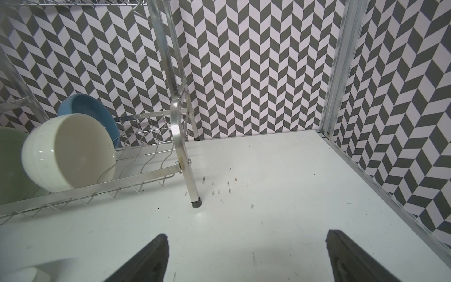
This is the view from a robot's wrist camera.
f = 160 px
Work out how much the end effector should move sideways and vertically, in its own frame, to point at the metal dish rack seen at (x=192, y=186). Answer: 6.6 cm left / 7.6 cm down
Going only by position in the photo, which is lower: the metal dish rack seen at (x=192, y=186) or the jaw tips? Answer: the jaw tips
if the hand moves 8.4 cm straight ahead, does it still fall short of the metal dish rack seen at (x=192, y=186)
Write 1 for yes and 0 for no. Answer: 1
